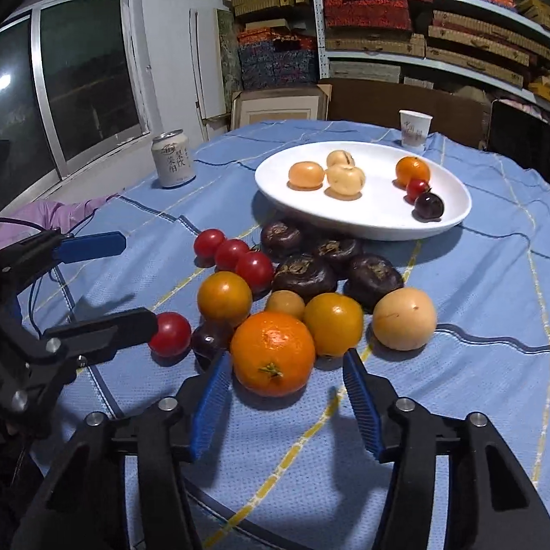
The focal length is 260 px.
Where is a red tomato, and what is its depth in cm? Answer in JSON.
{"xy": [172, 339], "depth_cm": 15.1}
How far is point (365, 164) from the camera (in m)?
0.349
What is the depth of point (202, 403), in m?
0.079
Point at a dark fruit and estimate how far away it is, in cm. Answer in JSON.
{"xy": [428, 205], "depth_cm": 22.8}
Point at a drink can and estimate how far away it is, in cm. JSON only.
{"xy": [172, 159], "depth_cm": 34.6}
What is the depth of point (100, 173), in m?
0.957
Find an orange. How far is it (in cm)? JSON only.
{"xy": [270, 346], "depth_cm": 12.1}
